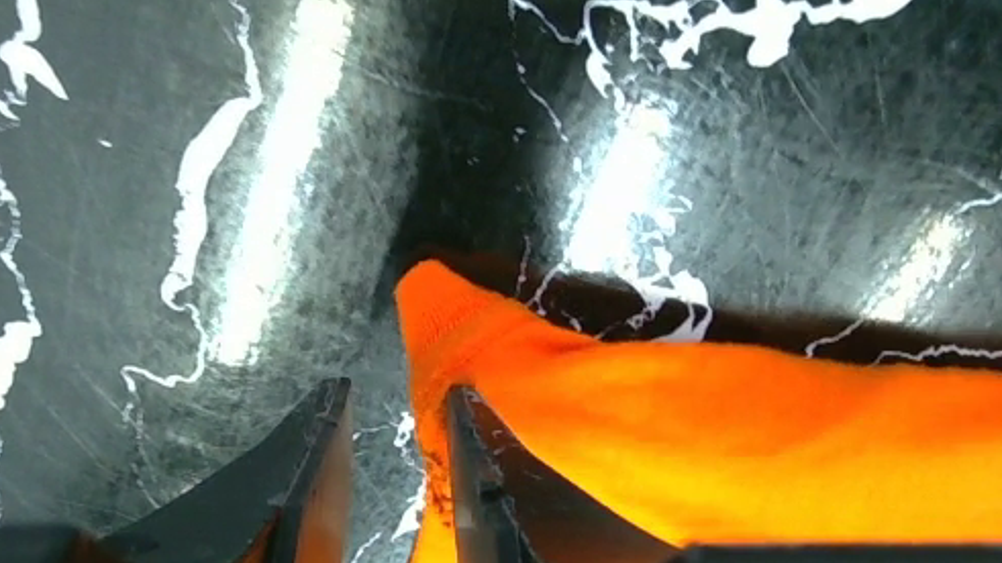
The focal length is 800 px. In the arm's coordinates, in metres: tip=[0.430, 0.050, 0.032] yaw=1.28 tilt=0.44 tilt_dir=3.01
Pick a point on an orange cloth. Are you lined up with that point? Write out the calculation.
Orange cloth: at (713, 445)
Spot straight below the gripper: (404, 369)
Offset right in the image ≈ 0.063 m
Offset up in the image ≈ -0.013 m
Image right, in the arm's axes = (cos(yaw), sin(yaw)) = (cos(1.28), sin(1.28)) = (0.287, 0.958)
Image up, in the arm's axes = (-sin(yaw), cos(yaw)) = (-0.958, 0.287)
Move = offset right × image right + offset up × image up = 0.063 × (0.287, 0.958) + (-0.013) × (-0.958, 0.287) = (0.031, 0.057) m
New position = tip + move = (0.430, 0.050) + (0.031, 0.057) = (0.461, 0.107) m
Distance to move = √(0.031² + 0.057²) = 0.065 m
Lined up (within 0.02 m)? 0.065 ≥ 0.02, so no
